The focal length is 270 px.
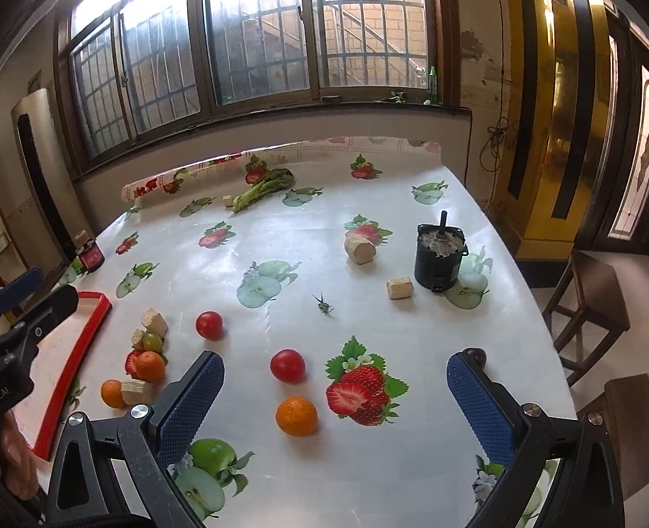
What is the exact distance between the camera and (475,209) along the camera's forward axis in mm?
376

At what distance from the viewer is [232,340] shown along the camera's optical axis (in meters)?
0.282

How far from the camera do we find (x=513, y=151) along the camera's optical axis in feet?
3.380

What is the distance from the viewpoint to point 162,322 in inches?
11.47

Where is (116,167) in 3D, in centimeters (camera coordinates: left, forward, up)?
(145.8, 136.3, 68.8)

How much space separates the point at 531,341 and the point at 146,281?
54.5 cm

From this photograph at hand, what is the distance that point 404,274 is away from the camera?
0.337m

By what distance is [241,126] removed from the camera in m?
1.227

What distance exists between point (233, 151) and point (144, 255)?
106.4 centimetres

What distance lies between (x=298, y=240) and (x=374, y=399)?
0.891ft

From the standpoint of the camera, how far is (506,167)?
3.656ft

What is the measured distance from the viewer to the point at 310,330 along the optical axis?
0.285 m

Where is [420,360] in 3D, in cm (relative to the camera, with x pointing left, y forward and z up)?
(-9.4, 23.9, -9.5)

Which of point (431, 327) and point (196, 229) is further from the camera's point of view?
point (196, 229)

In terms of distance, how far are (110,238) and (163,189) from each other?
209 millimetres

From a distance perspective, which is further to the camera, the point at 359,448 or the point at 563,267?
the point at 563,267

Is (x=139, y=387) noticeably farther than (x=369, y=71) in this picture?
No

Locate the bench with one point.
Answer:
(594,289)
